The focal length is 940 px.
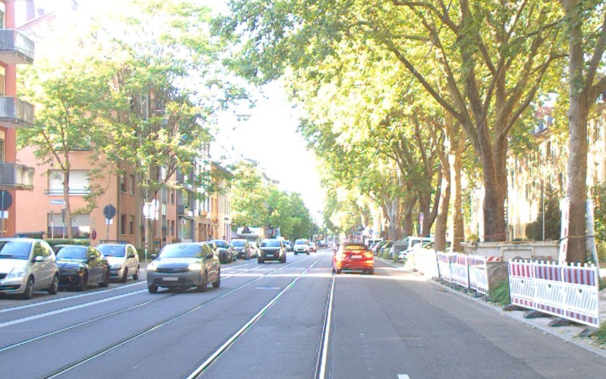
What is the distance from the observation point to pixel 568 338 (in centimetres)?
1525

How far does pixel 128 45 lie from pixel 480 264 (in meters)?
38.1

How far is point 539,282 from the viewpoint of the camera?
19266mm

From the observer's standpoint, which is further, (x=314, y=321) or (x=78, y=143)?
(x=78, y=143)

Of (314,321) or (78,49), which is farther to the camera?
(78,49)

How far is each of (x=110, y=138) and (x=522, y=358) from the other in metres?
56.5

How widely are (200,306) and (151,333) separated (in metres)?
6.81

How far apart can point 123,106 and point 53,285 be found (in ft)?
104

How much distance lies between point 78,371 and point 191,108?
5282 cm

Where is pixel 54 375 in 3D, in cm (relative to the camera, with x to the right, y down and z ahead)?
(-286, 205, 1092)

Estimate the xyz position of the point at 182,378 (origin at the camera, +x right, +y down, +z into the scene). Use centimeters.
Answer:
(-135, 201, 1055)

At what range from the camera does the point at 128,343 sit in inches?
559

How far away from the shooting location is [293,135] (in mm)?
65665

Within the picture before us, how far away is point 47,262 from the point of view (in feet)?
90.5

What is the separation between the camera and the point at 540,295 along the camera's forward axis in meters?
19.2

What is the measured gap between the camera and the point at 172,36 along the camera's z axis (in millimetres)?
61913

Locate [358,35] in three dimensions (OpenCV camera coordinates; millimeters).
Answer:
(2173, -5697, 36620)

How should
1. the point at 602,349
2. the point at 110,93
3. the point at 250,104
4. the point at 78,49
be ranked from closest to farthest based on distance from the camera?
the point at 602,349
the point at 78,49
the point at 110,93
the point at 250,104

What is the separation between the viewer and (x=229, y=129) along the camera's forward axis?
73405 millimetres

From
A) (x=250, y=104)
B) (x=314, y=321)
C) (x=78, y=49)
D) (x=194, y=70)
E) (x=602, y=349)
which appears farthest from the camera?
(x=194, y=70)

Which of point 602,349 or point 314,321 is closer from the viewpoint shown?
point 602,349

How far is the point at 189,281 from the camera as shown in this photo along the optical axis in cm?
2828

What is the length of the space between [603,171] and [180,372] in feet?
182
